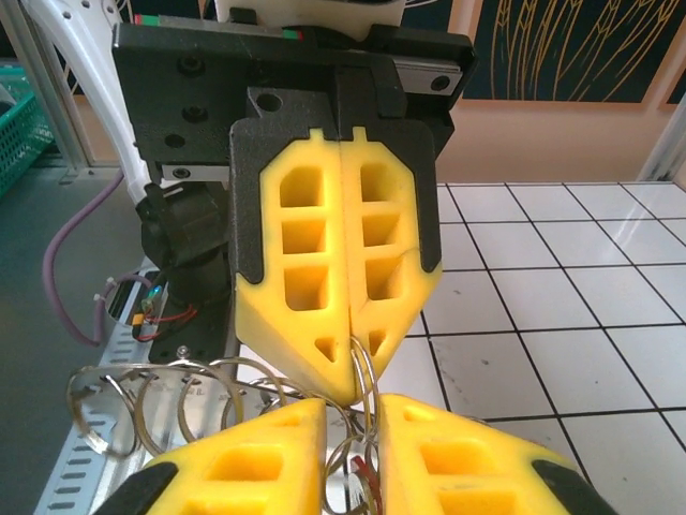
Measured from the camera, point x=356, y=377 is 10.1 cm away.
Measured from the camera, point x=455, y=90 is 14.1 cm away.
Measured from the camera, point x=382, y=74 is 11.5 cm away.
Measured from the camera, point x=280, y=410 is 8.2 cm away.
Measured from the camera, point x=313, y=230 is 10.4 cm away.
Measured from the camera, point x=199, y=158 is 13.1 cm away.
